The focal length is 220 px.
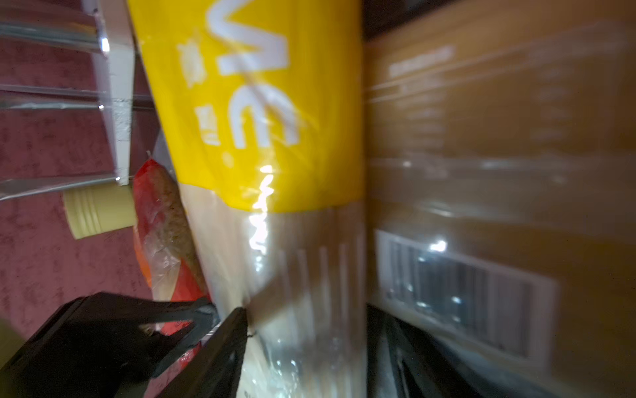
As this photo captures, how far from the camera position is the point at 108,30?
0.507 ft

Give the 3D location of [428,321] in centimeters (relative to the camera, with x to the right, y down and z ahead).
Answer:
(3.3, 3.4, 6.4)

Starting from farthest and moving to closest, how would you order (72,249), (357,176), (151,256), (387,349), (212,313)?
1. (72,249)
2. (151,256)
3. (212,313)
4. (387,349)
5. (357,176)

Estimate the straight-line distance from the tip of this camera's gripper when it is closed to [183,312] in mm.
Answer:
82

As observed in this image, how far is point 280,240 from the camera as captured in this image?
6.6 cm

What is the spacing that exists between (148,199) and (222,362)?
0.855ft

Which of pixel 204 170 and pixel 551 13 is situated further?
pixel 204 170

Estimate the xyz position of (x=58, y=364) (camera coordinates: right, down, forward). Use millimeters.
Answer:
(-133, 83, 116)

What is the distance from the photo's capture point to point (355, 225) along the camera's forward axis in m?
0.066

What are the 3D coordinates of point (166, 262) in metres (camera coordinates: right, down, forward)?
(-0.180, 0.078, 0.272)

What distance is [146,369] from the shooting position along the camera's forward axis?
14.8 cm

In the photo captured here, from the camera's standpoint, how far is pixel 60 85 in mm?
626

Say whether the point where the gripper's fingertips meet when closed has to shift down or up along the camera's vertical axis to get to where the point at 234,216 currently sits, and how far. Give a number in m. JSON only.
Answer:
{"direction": "up", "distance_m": 0.044}

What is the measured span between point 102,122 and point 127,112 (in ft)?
2.141

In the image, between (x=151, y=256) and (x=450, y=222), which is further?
(x=151, y=256)

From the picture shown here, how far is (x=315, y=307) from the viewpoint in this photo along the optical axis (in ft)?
0.236

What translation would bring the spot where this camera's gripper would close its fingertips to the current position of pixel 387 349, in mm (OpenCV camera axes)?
(32, 10, -2)

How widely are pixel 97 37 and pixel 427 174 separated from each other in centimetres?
23.4

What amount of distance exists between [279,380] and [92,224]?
627 mm

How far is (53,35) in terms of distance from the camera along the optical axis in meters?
0.147

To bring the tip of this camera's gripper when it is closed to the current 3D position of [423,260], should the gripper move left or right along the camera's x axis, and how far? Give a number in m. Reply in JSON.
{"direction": "right", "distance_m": 0.030}

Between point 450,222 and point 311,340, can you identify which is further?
point 311,340

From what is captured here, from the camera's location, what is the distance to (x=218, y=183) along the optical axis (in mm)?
74

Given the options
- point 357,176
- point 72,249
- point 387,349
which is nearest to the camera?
point 357,176

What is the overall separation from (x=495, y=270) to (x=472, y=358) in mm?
34

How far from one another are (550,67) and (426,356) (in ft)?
0.237

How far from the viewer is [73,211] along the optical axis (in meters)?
0.464
